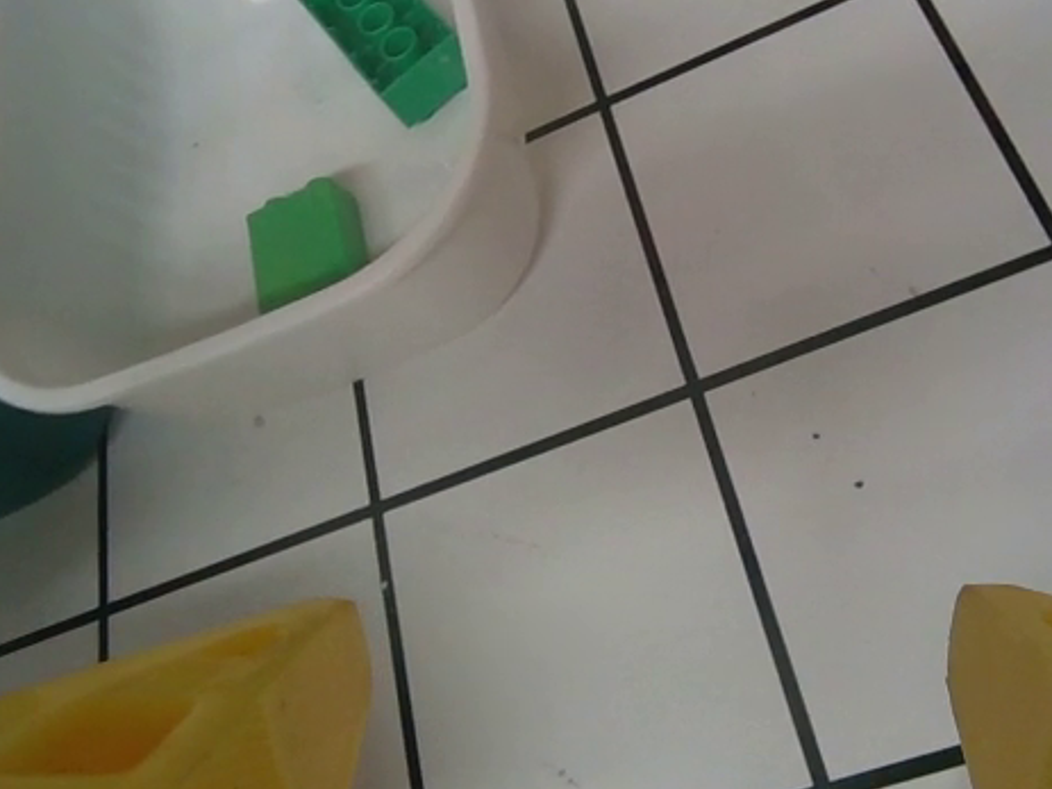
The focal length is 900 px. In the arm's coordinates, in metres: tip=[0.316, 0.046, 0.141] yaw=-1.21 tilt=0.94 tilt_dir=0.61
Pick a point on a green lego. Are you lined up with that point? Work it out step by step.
Green lego: at (398, 44)
Where the gripper would land if lowered straight down: (833, 683)
Error right in the image: about -0.117 m
Error up in the image: about 0.195 m
Image right, in the arm's axes = (cos(yaw), sin(yaw)) = (cos(-1.21), sin(-1.21)) = (0.353, -0.936)
Image up, in the arm's axes = (-sin(yaw), cos(yaw)) = (0.936, 0.353)
Move = error right * image right + error up * image up = -0.117 * (0.353, -0.936) + 0.195 * (0.936, 0.353) = (0.141, 0.178) m
Target = tip + move = (0.316, 0.046) + (0.141, 0.178) = (0.457, 0.224) m
Length of the move = sqrt(0.141^2 + 0.178^2) = 0.227 m
Lined up (within 0.02 m)? 0.227 >= 0.02, so no
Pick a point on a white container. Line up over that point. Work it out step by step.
White container: at (157, 82)
Where the gripper would land if lowered straight down: (833, 683)
Error right in the image: about -0.230 m
Error up in the image: about 0.215 m
Image right, in the arm's axes = (cos(yaw), sin(yaw)) = (cos(-1.21), sin(-1.21)) = (0.353, -0.936)
Image up, in the arm's axes = (-sin(yaw), cos(yaw)) = (0.936, 0.353)
Move = error right * image right + error up * image up = -0.230 * (0.353, -0.936) + 0.215 * (0.936, 0.353) = (0.120, 0.291) m
Target = tip + move = (0.316, 0.046) + (0.120, 0.291) = (0.436, 0.337) m
Length of the move = sqrt(0.120^2 + 0.291^2) = 0.315 m
Already lined up (within 0.02 m)? 0.315 >= 0.02, so no
